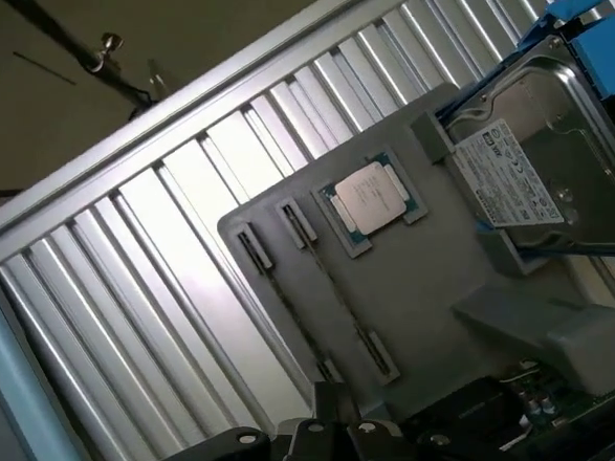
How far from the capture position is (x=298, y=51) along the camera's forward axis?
0.316 meters

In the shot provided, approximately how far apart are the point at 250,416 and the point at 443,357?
15.1 centimetres

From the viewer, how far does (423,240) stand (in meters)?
0.305

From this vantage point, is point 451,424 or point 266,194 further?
point 266,194

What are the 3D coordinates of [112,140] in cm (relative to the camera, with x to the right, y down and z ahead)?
(-14.8, -6.8, 30.9)

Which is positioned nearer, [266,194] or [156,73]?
[266,194]

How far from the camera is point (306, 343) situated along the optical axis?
0.294m

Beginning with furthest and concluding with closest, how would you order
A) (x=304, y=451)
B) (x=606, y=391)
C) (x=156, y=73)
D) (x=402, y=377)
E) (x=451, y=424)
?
(x=156, y=73) > (x=402, y=377) > (x=451, y=424) > (x=606, y=391) > (x=304, y=451)

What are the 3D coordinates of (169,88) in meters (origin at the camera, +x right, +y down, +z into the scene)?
(-0.394, -0.404, 1.170)

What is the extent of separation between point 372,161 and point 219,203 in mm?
117

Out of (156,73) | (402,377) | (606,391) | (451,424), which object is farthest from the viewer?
(156,73)

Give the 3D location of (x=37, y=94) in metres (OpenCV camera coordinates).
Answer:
(-0.814, -0.409, 1.221)

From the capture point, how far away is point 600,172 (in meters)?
0.170

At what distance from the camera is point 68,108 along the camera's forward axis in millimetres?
1216

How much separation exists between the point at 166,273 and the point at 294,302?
0.331 ft

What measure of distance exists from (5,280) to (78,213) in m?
0.074

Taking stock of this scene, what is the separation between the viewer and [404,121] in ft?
1.010

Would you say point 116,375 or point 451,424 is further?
point 116,375

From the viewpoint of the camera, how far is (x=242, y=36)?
117.6cm

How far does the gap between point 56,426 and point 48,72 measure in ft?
4.225

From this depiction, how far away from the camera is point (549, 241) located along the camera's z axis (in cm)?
23.4

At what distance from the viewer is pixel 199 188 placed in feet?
1.023

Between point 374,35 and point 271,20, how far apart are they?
0.983 metres
